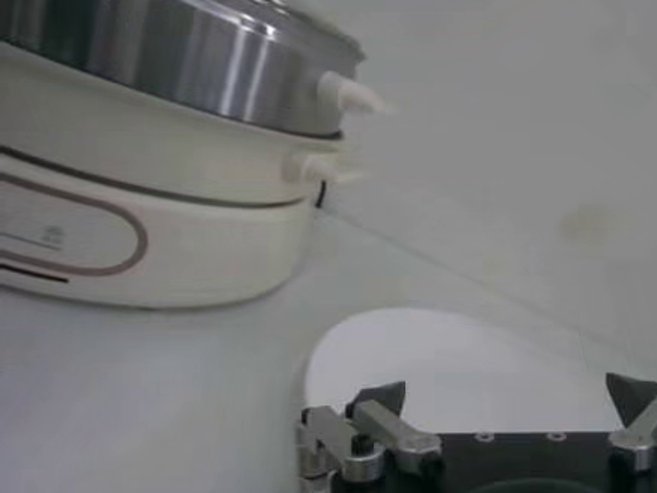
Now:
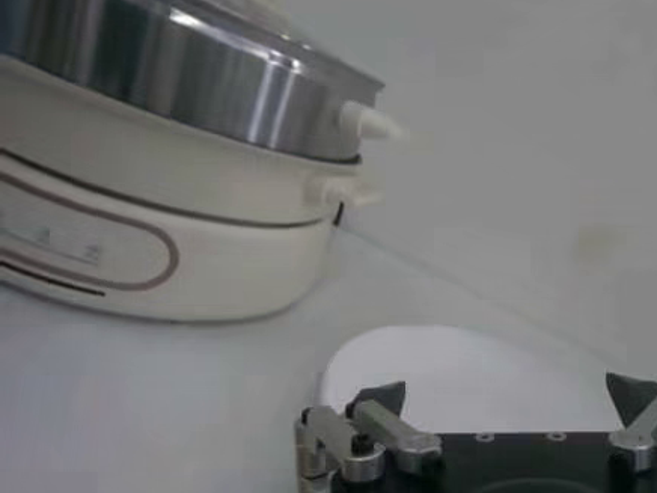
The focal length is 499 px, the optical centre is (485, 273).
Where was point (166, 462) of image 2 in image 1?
[139, 457]
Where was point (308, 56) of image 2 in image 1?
[282, 21]
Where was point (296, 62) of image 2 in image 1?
[270, 28]
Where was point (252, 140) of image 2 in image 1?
[224, 113]
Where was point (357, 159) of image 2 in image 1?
[339, 134]
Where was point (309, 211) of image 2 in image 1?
[288, 190]
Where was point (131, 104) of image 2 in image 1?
[89, 73]
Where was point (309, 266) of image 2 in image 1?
[291, 249]
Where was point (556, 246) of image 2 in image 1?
[546, 227]
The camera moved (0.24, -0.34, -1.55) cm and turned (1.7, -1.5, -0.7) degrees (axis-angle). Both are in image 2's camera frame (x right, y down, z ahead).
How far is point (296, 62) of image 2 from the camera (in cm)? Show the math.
Match in image 1: (270, 28)
Lens distortion: small
Corrected for the turn = (270, 28) rotated by (-1.7, 1.5, 0.7) degrees = (291, 46)
Shift in y = 46 - 62 = -16 px
Pixels from centre = 46 - 273 = -227 px
Depth = (focal length × move down - pixels from centre × move ahead) / shift = (499 × (-0.34) - (-227) × (-1.55)) / (-16) = (-169.66 - 351.85) / (-16) = -521.51 / (-16) = 32.6 cm
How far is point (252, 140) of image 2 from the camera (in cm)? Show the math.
Match in image 1: (224, 113)
Lens distortion: small
Corrected for the turn = (224, 113) rotated by (-1.7, 1.5, 0.7) degrees = (244, 128)
Shift in y = 128 - 140 = -12 px
Pixels from centre = 128 - 273 = -145 px
Depth = (focal length × move down - pixels from centre × move ahead) / shift = (499 × (-0.34) - (-145) × (-1.55)) / (-12) = (-169.66 - 224.75) / (-12) = -394.41 / (-12) = 32.9 cm
